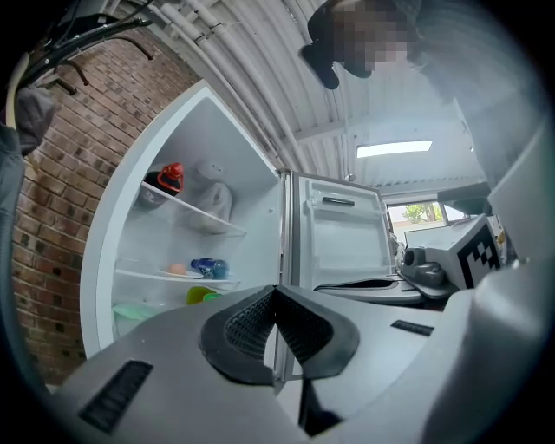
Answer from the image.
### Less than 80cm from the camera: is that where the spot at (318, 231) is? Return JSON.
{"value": true}

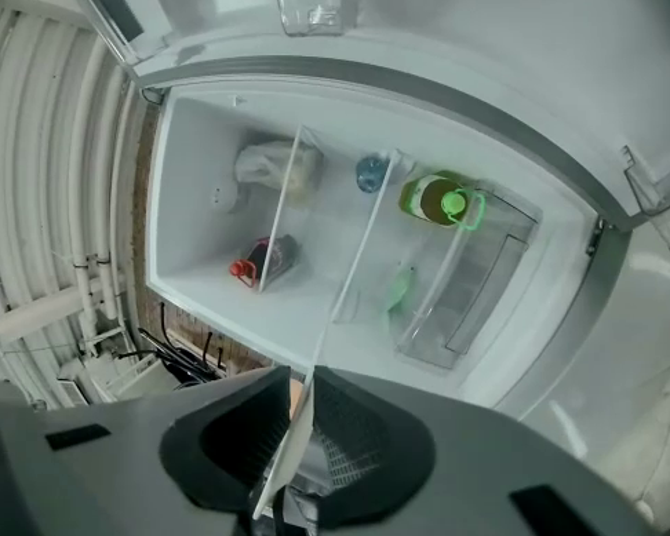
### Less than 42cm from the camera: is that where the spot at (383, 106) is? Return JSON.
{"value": true}

